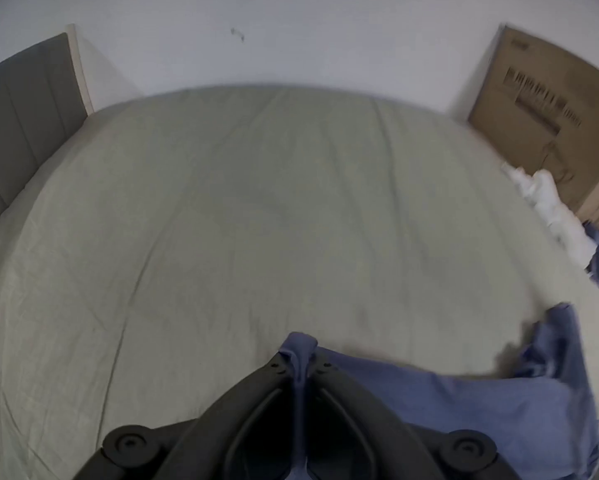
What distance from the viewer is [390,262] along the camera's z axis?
248 millimetres

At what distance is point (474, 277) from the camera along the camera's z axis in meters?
0.246

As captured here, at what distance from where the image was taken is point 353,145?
405 mm

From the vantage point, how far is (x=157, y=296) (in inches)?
7.74

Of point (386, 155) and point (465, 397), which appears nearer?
point (465, 397)

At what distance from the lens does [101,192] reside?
0.928ft

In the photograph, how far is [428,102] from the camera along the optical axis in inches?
28.56

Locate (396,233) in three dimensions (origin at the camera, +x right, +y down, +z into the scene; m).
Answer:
(0.120, -0.008, 0.276)

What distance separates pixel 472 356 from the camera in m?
0.182

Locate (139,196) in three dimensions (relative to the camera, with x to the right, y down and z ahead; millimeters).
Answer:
(-224, -63, 279)

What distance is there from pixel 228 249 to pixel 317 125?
0.339 metres

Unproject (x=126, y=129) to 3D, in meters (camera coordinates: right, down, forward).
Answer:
(-0.413, -0.269, 0.428)

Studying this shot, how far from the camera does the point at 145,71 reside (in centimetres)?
55.4

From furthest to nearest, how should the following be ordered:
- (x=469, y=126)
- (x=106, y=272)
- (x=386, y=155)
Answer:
1. (x=469, y=126)
2. (x=386, y=155)
3. (x=106, y=272)

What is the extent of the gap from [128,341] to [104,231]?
0.519 feet

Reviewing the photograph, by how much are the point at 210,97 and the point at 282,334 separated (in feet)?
2.102

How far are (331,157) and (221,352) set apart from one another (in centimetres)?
32.0

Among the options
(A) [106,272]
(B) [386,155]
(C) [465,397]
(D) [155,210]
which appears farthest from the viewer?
(B) [386,155]

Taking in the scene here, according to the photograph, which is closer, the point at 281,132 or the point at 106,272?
the point at 106,272

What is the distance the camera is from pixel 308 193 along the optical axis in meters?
0.306

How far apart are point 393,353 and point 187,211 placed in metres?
0.273

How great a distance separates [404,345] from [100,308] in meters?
0.302
